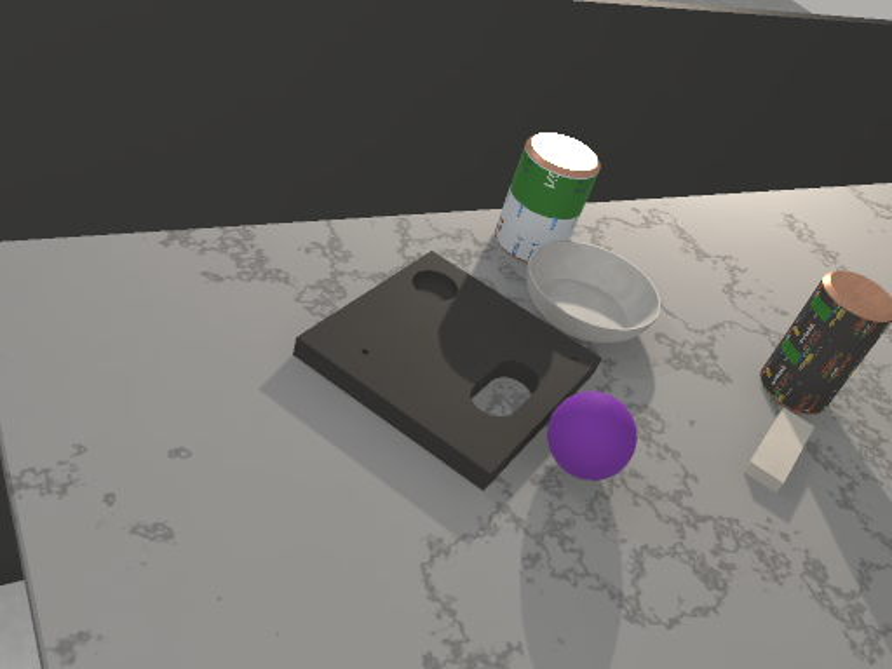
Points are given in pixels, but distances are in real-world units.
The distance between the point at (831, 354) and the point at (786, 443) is 0.09 meters.
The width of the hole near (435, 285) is 0.04 meters.
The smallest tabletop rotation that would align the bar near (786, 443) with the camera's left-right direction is 54 degrees.
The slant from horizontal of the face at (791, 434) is 0 degrees.
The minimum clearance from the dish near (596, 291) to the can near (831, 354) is 0.11 meters.
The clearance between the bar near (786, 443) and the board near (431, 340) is 0.15 meters.
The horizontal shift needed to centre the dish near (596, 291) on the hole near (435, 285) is 0.15 meters.
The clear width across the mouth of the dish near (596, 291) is 0.12 meters.
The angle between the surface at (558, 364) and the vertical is 90 degrees.
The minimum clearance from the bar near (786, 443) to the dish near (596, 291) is 0.13 meters.
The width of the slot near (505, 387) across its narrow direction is 0.04 meters.
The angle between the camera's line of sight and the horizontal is 39 degrees.
